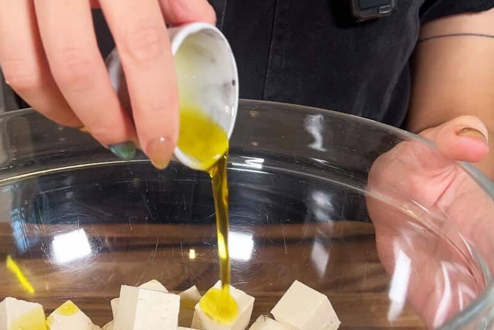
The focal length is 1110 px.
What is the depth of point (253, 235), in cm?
51.9
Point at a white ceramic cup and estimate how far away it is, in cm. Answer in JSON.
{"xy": [203, 80], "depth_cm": 43.7}
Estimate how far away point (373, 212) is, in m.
0.498
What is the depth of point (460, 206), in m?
0.451
